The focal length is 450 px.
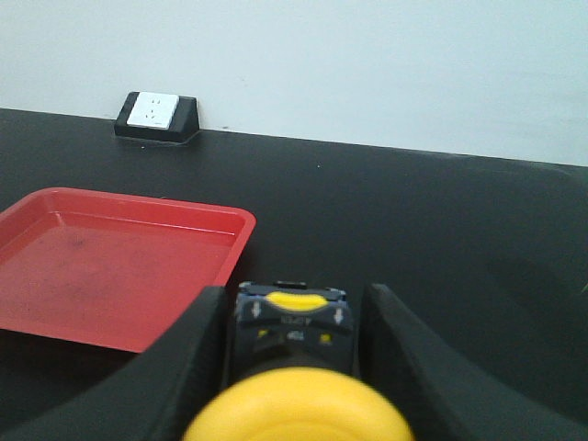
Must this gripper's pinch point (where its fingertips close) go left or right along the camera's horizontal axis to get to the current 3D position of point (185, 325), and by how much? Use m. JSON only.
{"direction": "left", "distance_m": 0.023}

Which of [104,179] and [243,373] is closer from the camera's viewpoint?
[243,373]

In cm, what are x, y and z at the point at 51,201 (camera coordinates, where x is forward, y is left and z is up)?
(65.7, 34.5, 0.7)

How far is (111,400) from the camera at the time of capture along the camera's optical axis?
0.231 ft

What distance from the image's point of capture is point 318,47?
85.7cm

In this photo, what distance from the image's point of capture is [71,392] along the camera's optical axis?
1.334 ft

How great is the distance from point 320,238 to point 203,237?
0.160 metres

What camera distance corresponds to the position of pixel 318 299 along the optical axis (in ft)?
0.345

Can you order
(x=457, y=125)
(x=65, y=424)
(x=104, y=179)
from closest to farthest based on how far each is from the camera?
(x=65, y=424)
(x=104, y=179)
(x=457, y=125)

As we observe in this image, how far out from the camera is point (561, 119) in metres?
0.843

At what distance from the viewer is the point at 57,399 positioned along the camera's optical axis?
1.315 ft

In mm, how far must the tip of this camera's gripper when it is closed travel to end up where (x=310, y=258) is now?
469

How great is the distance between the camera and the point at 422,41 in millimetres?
818

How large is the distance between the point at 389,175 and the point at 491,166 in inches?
8.16

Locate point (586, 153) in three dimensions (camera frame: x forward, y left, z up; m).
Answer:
(0.865, -0.554, 0.100)

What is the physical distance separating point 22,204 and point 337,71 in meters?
0.577

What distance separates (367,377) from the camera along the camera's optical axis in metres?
0.076

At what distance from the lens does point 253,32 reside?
34.13 inches

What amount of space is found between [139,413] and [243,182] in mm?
711

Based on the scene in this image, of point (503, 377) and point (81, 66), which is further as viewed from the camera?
point (81, 66)

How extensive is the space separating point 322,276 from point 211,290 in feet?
1.472

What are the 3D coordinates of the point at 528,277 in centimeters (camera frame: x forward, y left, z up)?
(56.7, -29.2, -8.9)

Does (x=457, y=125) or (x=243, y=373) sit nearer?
(x=243, y=373)

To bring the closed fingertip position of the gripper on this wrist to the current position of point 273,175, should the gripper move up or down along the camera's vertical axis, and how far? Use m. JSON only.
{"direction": "up", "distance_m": 0.084}

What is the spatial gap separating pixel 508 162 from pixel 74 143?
2.747 feet

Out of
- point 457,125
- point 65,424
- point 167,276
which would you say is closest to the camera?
point 65,424

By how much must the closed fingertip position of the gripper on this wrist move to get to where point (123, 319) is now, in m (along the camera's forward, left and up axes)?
(0.360, 0.178, -0.089)
